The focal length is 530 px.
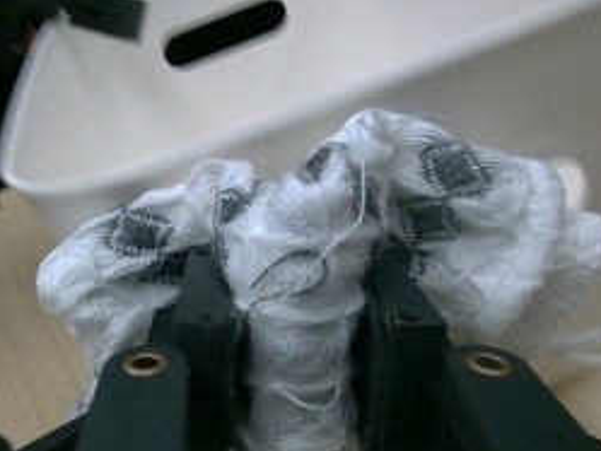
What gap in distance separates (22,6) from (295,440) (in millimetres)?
262

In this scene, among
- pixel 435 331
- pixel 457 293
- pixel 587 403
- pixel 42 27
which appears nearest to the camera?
pixel 435 331

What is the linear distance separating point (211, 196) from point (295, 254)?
0.020 meters

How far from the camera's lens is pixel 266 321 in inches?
3.03

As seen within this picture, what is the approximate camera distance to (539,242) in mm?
91

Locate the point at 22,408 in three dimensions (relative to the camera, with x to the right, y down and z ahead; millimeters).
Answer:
(-141, 94, 249)

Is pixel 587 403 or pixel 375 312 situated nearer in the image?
pixel 375 312

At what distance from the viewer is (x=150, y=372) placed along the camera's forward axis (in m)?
0.064

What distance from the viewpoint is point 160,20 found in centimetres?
31.4

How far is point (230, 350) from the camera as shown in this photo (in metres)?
0.073

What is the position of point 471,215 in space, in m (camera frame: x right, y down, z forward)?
(0.028, -0.001, 0.091)

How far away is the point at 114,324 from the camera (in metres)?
0.090

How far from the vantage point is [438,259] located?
9.4 cm

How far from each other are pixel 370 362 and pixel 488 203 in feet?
0.110

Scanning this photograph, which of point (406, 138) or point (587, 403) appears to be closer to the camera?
point (406, 138)

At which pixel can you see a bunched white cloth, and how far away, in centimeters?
(356, 215), 8.0 centimeters

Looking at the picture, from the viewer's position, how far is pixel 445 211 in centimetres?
9.1

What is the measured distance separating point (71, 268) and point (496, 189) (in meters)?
0.073
